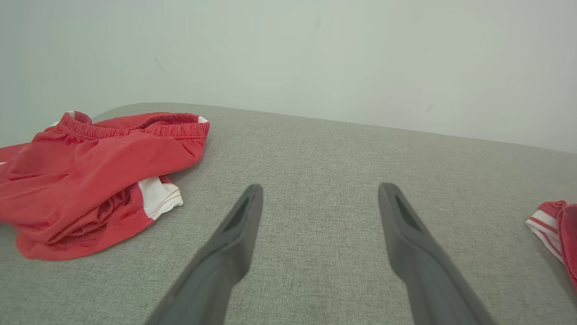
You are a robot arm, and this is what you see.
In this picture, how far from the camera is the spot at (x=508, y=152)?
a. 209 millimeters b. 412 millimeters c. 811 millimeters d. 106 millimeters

b.

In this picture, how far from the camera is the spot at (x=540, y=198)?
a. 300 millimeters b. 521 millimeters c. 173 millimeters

a.

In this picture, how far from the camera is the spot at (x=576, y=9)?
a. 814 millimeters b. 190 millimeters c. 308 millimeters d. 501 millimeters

d.

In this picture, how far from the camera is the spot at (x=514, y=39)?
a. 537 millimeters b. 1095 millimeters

a.

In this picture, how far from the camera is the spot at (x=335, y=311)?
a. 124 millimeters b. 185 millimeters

b.

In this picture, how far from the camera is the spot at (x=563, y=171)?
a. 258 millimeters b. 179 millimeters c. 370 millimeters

c.

